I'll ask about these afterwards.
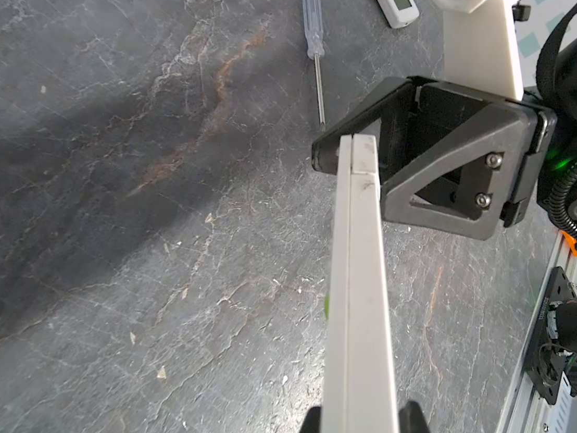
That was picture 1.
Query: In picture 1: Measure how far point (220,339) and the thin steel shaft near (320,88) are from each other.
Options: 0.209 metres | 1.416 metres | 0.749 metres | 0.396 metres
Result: 0.209 metres
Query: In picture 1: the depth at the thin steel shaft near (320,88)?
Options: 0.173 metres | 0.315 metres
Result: 0.315 metres
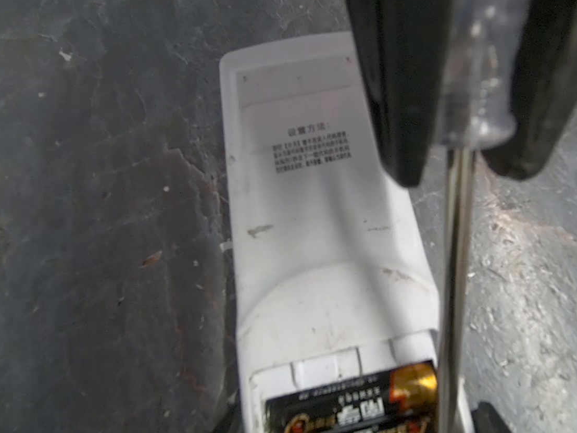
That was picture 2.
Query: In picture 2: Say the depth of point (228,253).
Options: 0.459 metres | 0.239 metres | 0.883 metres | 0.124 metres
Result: 0.124 metres
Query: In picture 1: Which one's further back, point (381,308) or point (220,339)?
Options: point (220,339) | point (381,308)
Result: point (220,339)
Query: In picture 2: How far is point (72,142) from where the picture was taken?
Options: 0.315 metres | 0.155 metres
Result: 0.155 metres
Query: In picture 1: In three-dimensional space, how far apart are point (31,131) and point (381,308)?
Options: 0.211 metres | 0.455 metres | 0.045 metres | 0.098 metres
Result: 0.211 metres
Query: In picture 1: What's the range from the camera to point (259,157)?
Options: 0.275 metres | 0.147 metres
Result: 0.275 metres
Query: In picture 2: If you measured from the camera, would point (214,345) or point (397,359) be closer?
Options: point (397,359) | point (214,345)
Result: point (397,359)
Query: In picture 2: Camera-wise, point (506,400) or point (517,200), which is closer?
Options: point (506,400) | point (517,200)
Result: point (506,400)
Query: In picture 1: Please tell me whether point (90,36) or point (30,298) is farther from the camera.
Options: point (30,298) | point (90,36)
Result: point (90,36)
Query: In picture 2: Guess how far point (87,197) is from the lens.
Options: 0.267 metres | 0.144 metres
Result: 0.144 metres
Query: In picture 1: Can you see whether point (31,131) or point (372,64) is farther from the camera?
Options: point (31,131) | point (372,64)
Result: point (372,64)
